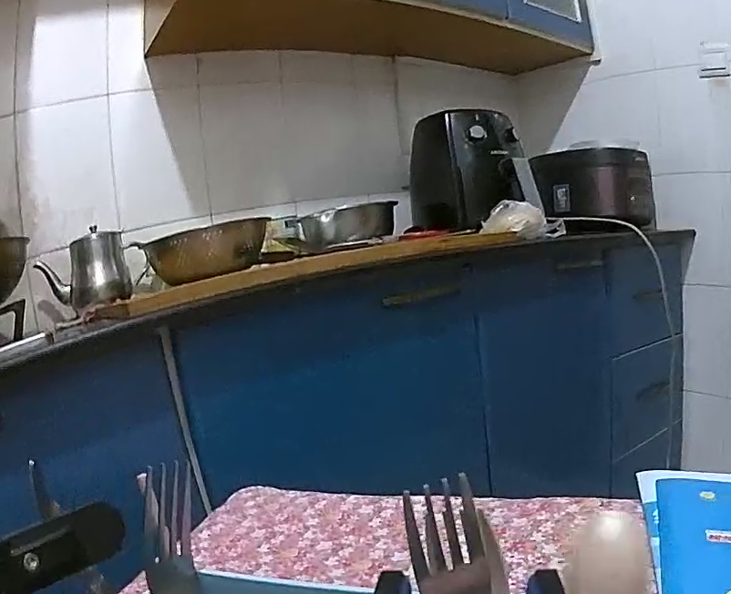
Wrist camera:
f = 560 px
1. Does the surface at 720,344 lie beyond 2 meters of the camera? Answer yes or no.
no
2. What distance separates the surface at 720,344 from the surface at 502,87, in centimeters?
98.6
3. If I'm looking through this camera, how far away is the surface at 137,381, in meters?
0.583
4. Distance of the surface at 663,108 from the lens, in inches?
50.4
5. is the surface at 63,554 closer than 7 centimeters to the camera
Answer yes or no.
no
